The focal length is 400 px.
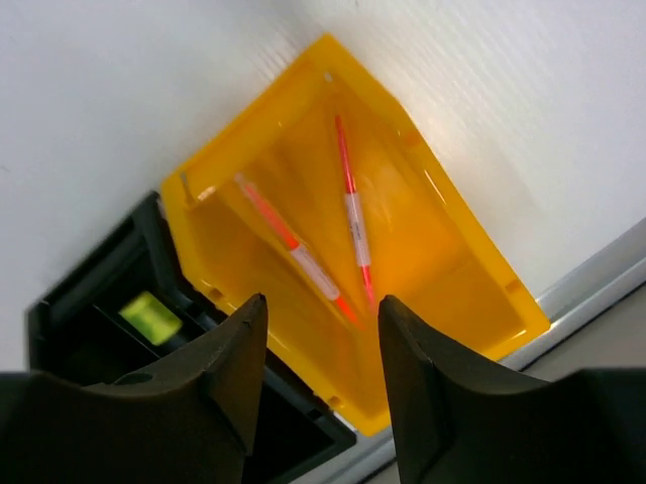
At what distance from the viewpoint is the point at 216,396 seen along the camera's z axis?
77 millimetres

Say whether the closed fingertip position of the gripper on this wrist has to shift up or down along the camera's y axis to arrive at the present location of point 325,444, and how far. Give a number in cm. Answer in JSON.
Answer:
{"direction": "down", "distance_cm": 9.5}

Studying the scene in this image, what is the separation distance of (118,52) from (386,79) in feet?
0.49

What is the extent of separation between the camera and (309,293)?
10.10 inches

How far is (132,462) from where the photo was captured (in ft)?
0.17

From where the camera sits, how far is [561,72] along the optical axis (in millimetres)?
226

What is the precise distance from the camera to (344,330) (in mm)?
264

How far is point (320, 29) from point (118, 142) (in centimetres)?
13.5

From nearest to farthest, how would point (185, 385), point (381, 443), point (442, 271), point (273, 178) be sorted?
point (185, 385)
point (273, 178)
point (442, 271)
point (381, 443)

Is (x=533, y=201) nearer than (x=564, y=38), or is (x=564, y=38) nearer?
(x=564, y=38)

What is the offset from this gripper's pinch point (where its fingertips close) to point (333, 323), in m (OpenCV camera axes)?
(0.005, 0.028, 0.109)

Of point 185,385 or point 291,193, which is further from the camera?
point 291,193

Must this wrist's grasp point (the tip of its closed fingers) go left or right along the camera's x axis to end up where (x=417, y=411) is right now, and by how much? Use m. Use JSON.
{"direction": "right", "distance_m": 0.022}

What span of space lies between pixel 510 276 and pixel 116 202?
0.23m

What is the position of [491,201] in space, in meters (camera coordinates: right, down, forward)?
(0.104, -0.030, 0.256)

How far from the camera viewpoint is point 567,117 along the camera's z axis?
9.30 inches

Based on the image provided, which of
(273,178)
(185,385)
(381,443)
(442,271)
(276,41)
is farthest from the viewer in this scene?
(381,443)

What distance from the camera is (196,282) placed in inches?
7.37

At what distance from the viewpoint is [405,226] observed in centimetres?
25.8

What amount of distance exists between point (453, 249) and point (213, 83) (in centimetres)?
17.9

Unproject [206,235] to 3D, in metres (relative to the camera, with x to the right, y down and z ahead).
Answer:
(-0.063, -0.006, 0.203)

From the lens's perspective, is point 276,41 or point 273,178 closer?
point 276,41

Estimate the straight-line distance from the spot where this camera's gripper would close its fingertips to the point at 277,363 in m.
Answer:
0.08

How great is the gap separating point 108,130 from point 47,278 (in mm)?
116

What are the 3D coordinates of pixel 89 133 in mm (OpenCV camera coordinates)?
(-143, -67, 233)

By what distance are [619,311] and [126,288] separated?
375 mm

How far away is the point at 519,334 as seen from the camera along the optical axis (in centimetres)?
20.1
